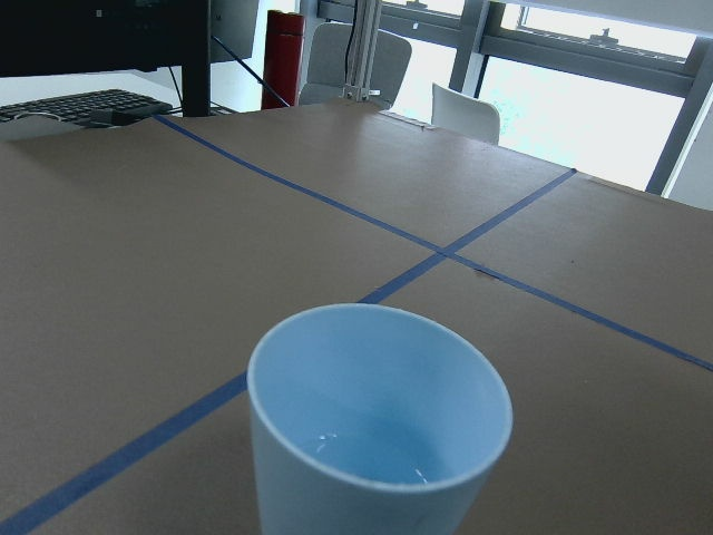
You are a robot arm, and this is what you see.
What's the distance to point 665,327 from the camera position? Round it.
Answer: Around 38 cm
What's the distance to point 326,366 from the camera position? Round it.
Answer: Around 19 cm
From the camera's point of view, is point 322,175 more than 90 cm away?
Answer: No
